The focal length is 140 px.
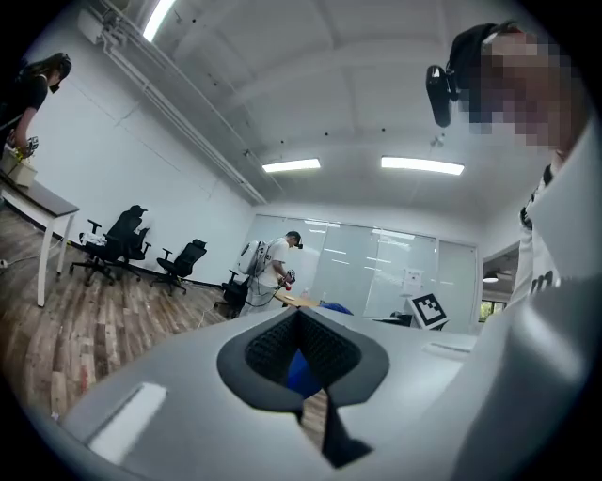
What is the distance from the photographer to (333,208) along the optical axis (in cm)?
319.1

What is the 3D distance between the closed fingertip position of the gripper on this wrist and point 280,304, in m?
2.985

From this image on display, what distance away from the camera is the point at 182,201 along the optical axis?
8.129 feet

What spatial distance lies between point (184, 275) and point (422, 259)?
172.73 inches

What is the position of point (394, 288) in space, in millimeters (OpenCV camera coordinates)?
(1684, 880, 2080)

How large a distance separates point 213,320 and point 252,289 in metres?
1.038

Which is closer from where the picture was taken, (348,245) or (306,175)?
(348,245)

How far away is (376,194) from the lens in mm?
2860

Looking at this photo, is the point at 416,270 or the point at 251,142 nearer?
the point at 416,270

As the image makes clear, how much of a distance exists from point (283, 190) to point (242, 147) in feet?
5.079

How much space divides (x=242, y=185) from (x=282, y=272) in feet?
9.284

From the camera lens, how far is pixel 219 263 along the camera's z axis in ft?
11.164

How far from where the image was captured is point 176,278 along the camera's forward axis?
2410 mm

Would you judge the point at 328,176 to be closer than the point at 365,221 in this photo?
No

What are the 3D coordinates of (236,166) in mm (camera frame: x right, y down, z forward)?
(-1583, -1886, 3362)

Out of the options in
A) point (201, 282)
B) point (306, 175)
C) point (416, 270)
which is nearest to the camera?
point (416, 270)

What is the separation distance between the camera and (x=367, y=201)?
2.898 meters

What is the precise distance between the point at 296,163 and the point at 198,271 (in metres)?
3.226

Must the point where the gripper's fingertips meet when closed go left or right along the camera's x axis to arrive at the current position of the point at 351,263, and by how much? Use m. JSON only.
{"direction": "right", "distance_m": 1.028}

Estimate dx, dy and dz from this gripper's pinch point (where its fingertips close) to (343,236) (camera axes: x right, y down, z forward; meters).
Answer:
(0.961, -0.086, 2.718)

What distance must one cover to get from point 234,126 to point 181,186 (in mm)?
1912

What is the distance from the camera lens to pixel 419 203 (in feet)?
7.808

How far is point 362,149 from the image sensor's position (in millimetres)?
2450

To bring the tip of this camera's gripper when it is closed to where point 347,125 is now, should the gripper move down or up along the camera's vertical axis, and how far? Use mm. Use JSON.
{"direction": "up", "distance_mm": 2163}

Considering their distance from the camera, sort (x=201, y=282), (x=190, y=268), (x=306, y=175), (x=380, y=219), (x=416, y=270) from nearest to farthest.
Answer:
(x=416, y=270) → (x=190, y=268) → (x=380, y=219) → (x=201, y=282) → (x=306, y=175)

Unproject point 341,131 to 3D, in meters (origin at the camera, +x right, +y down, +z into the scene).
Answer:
(0.879, -2.079, 2.302)

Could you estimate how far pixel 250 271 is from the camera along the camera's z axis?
4.925 feet
